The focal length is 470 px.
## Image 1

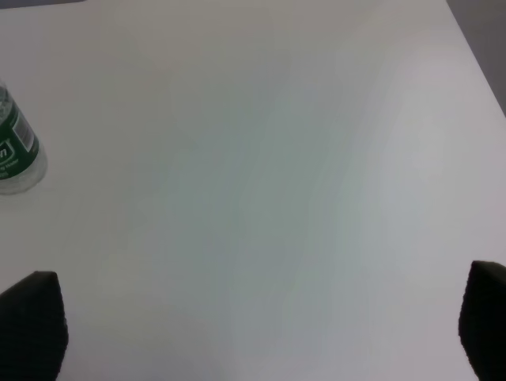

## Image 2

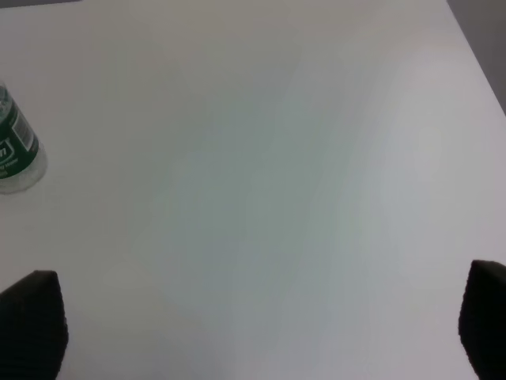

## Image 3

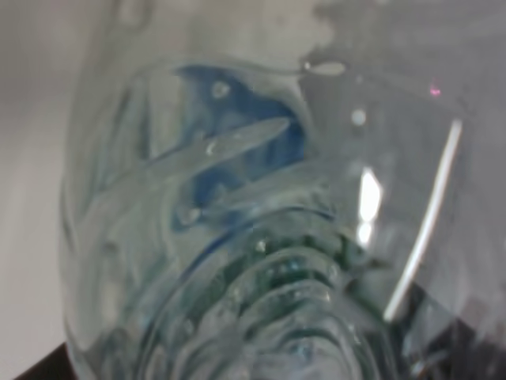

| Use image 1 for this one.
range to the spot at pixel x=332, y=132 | 18.5 in. |
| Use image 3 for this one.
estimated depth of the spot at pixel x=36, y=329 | 8.5 in. |
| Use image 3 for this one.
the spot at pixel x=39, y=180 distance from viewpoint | 8.0 in. |
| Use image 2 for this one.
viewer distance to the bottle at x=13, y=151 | 15.3 in. |
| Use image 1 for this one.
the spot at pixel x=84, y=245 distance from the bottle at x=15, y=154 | 3.6 in. |
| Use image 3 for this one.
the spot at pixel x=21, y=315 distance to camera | 8.2 in. |
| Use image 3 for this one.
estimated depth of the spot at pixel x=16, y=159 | 7.5 in. |
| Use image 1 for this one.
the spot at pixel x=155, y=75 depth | 20.5 in. |
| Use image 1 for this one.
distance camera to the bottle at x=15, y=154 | 15.4 in. |
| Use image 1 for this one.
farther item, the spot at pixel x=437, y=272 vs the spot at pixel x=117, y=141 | The spot at pixel x=117, y=141. |
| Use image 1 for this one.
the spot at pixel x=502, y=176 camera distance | 17.3 in. |
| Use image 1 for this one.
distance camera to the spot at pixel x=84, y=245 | 15.7 in. |
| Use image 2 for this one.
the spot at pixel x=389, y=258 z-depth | 15.3 in. |
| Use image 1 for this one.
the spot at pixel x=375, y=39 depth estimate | 21.8 in. |
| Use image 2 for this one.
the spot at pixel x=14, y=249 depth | 15.6 in. |
